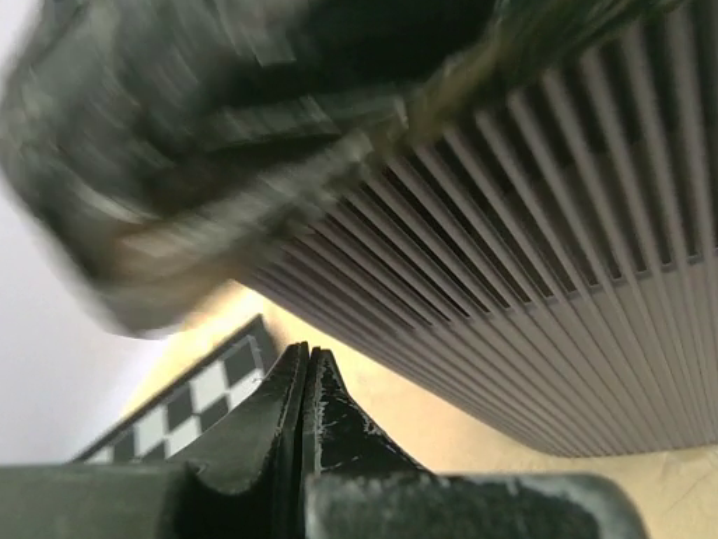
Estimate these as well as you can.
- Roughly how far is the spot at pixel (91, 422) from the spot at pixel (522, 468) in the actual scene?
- approximately 44.7 centimeters
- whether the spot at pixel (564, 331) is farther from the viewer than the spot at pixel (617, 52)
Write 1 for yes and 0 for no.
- 1
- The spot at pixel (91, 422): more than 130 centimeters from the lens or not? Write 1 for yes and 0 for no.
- 0
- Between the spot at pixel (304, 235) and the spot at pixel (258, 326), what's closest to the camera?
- the spot at pixel (304, 235)
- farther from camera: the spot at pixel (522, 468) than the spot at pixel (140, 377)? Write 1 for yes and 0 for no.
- 0
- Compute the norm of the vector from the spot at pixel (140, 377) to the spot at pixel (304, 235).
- approximately 49.2 centimeters
